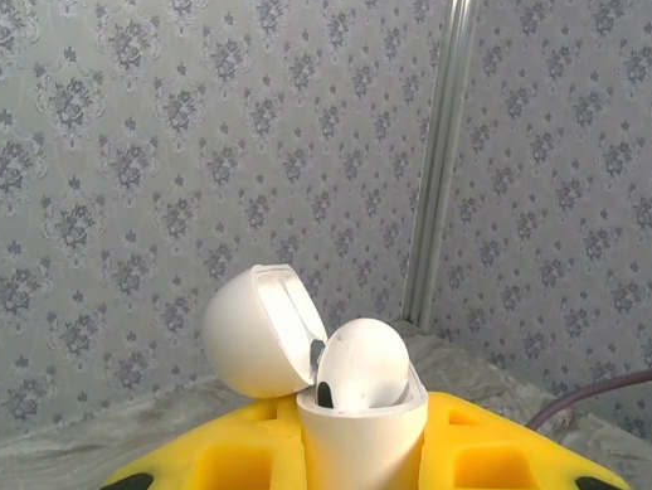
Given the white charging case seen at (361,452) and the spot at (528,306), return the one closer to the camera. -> white charging case seen at (361,452)
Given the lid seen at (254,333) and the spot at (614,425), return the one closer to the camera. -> lid seen at (254,333)
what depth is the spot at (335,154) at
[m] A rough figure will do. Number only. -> 0.76
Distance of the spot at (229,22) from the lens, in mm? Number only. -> 593
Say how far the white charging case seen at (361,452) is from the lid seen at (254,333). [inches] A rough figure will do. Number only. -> 1
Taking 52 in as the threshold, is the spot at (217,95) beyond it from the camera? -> No.
